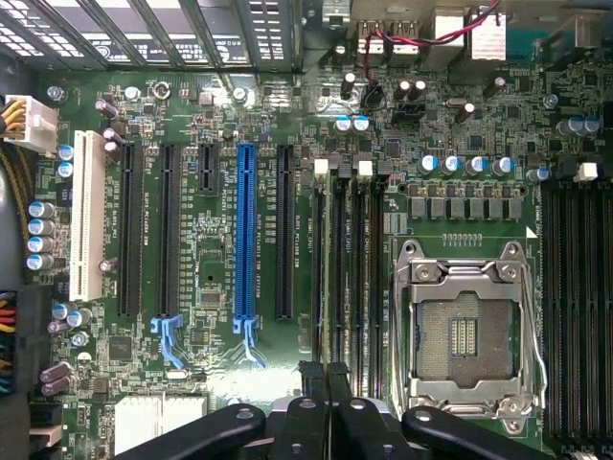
Q: please estimate depth for the spot at (x=592, y=159)
I need it in cm. Tell me briefly.
A: About 20.3 centimeters.
Q: What is the depth value of the spot at (x=541, y=298)? I need it in cm. Answer in a sentence.
A: It's roughly 20.3 centimeters from the lens.
Q: What's the depth of the spot at (x=377, y=334) in this frame? I need it in cm. Tell me briefly.
A: 19.9 centimeters from the camera.
